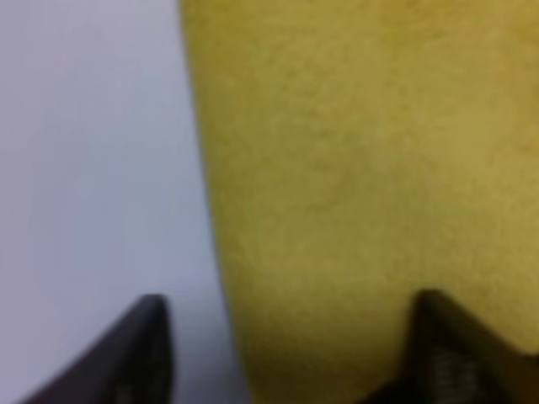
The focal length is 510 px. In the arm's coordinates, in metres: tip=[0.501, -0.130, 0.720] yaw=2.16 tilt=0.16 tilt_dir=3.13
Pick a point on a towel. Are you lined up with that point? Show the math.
Towel: at (362, 186)
Going straight down, the gripper lands at: (287, 335)
Offset right in the image ≈ 0.013 m
Offset up in the image ≈ 0.038 m
Image right, in the arm's axes = (cos(yaw), sin(yaw)) = (cos(2.16), sin(2.16)) = (-0.556, 0.831)
Image up, in the arm's axes = (-sin(yaw), cos(yaw)) = (-0.831, -0.556)
Move = offset right × image right + offset up × image up = 0.013 × (-0.556, 0.831) + 0.038 × (-0.831, -0.556) = (-0.039, -0.010) m
Goal = tip + move = (0.501, -0.130) + (-0.039, -0.010) = (0.462, -0.140) m
Length of the move = √((-0.039)² + (-0.010)²) = 0.040 m
Lined up (within 0.02 m)? 0.040 ≥ 0.02, so no
